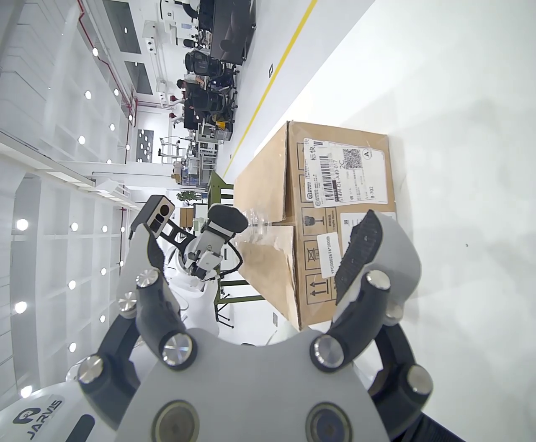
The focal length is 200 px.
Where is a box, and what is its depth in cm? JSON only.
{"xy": [349, 175], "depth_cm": 24.9}
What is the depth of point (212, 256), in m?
0.320
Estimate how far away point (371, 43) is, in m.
0.292
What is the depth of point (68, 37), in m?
3.277
